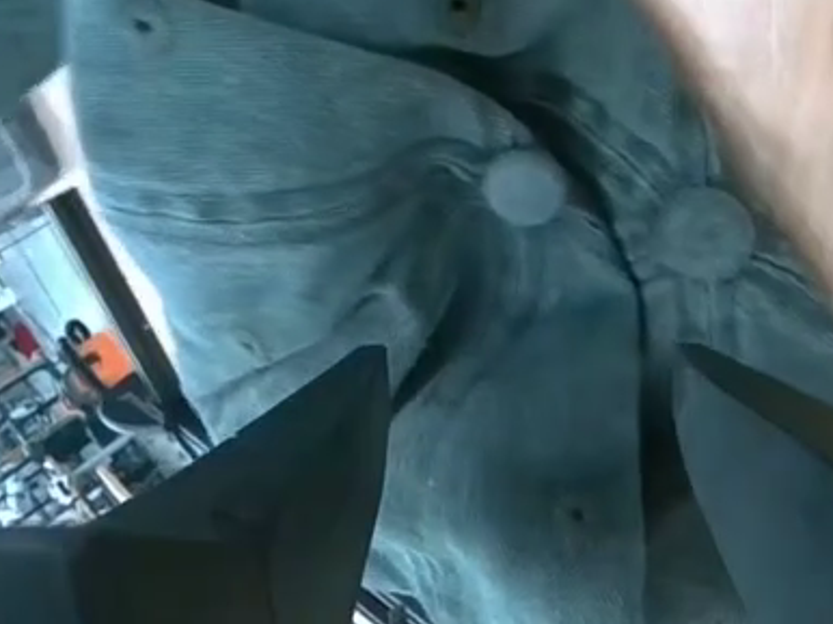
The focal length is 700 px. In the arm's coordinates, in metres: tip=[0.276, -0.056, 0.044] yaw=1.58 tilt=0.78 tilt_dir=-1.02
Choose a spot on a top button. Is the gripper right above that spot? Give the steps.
Top button: pixel (706, 236)
Spot straight below the gripper: (619, 266)
Offset right in the picture ≈ 0.012 m
Offset up in the picture ≈ 0.012 m
Picture right, in the arm's axes = (cos(yaw), sin(yaw)) = (cos(1.58), sin(1.58)) = (-0.009, 1.000)
Picture up, in the arm's axes = (-sin(yaw), cos(yaw)) = (-1.000, -0.009)
Move = offset right * picture right + offset up * picture up = 0.012 * (-0.009, 1.000) + 0.012 * (-1.000, -0.009) = (-0.012, 0.012) m
New position = tip + move = (0.276, -0.056) + (-0.012, 0.012) = (0.264, -0.044) m
Length of the move = sqrt((-0.012)^2 + 0.012^2) = 0.017 m
Lined up (within 0.02 m)? 0.017 < 0.02, so yes
